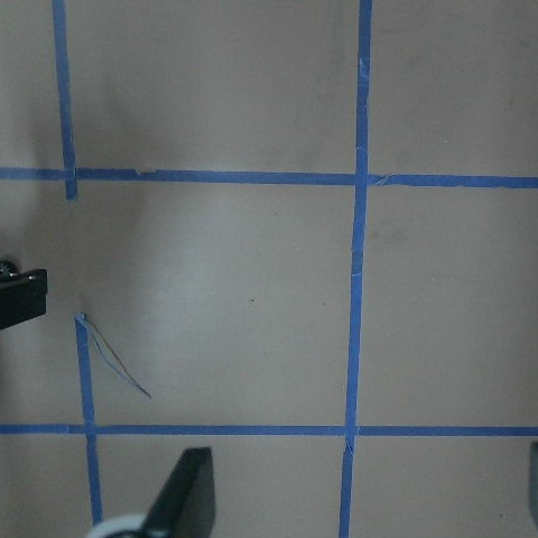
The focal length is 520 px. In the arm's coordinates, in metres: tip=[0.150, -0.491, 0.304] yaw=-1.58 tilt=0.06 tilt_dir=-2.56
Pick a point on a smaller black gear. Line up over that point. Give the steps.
Smaller black gear: at (2, 266)
Spot straight below the gripper: (331, 277)
Error right in the picture: about -0.283 m
Error up in the picture: about 0.020 m
Picture right, in the arm's axes = (cos(yaw), sin(yaw)) = (cos(-1.58), sin(-1.58)) = (-0.009, -1.000)
Picture up, in the arm's axes = (-sin(yaw), cos(yaw)) = (1.000, -0.009)
Move = error right * picture right + error up * picture up = -0.283 * (-0.009, -1.000) + 0.020 * (1.000, -0.009) = (0.023, 0.283) m
Goal = tip + move = (0.150, -0.491) + (0.023, 0.283) = (0.173, -0.208) m
Length of the move = sqrt(0.023^2 + 0.283^2) = 0.284 m
Lined up to begin with (within 0.02 m)? 0.284 >= 0.02, so no
